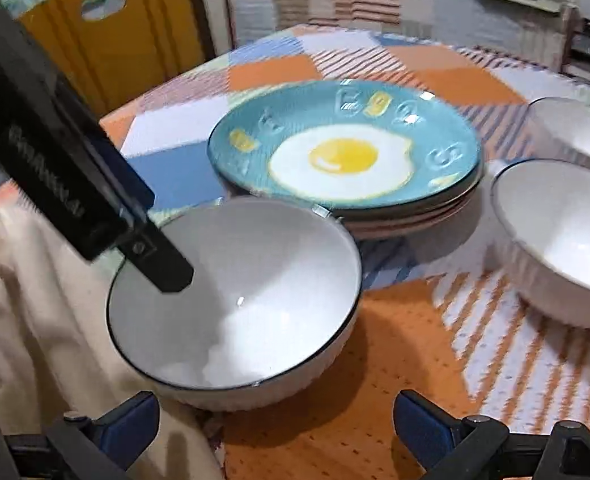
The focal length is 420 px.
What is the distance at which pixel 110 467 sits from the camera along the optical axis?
6.4cm

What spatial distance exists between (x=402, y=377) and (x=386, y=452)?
42 mm

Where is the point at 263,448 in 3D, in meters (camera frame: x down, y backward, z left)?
(0.096, -0.179, 0.014)

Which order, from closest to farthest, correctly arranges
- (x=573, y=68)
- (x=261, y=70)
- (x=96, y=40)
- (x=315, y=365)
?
(x=315, y=365) < (x=261, y=70) < (x=96, y=40) < (x=573, y=68)

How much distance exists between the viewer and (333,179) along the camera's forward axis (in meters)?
0.30

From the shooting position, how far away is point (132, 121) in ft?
1.63

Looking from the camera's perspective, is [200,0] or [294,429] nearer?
[294,429]

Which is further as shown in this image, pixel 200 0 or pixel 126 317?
pixel 200 0

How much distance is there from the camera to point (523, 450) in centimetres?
7.7

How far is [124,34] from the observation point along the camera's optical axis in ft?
2.30

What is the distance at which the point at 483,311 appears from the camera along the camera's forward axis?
0.23m

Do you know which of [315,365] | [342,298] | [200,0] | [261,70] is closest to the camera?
[315,365]

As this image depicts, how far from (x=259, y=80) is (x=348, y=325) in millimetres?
458

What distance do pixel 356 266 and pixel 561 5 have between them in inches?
60.01

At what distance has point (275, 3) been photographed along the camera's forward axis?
1.54 metres

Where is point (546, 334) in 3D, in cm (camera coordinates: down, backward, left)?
(4.9, -21.1, -14.7)

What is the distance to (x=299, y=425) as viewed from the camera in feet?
0.61

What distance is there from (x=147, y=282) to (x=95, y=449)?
0.471 feet

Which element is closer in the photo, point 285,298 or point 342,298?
point 342,298

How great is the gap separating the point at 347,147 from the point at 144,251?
0.651 feet

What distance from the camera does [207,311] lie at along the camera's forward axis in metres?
0.22

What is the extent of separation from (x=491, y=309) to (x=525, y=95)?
1.268ft

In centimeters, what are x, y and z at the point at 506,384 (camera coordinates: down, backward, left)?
(7.1, -19.2, -11.2)
